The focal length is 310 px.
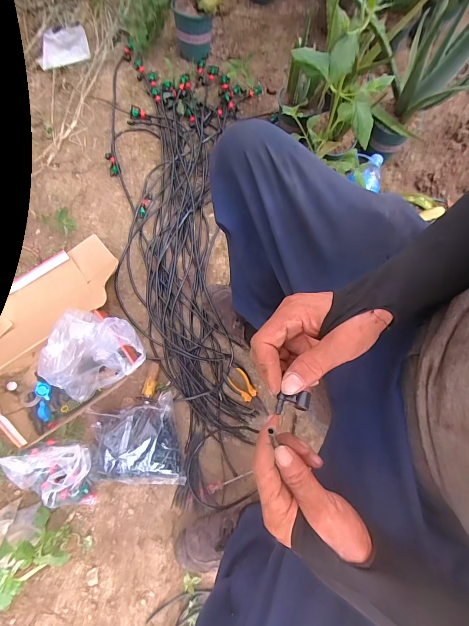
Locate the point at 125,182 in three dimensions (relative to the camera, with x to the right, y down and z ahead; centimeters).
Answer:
(-31.0, -37.2, 89.7)

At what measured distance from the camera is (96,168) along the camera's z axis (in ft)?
2.902

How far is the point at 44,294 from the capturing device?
788 millimetres

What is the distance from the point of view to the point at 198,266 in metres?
0.820

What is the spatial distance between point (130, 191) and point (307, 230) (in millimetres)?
667

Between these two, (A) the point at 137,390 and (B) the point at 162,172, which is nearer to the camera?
(A) the point at 137,390

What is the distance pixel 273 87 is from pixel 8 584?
1393 millimetres

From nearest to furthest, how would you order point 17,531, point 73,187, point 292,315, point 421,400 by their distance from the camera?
1. point 292,315
2. point 421,400
3. point 17,531
4. point 73,187

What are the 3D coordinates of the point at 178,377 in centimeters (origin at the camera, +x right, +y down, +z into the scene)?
(-13.4, 15.5, 75.5)

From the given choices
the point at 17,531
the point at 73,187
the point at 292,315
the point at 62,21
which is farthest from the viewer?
the point at 62,21

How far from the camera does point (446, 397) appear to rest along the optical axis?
0.275m

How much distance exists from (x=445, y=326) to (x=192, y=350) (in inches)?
21.85

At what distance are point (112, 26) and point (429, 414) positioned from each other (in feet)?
4.438

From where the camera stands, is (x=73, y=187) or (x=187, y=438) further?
(x=73, y=187)

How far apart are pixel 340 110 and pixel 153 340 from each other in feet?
2.152

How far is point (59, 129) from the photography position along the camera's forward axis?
906 mm

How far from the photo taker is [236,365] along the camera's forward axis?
776 millimetres

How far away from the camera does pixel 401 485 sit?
316mm

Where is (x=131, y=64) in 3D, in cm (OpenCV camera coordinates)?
(-31.9, -76.9, 97.7)

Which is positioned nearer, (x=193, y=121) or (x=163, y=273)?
(x=163, y=273)

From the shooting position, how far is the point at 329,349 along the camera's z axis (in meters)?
0.245

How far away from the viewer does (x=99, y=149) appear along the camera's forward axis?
907 mm

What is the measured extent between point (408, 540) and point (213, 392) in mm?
511
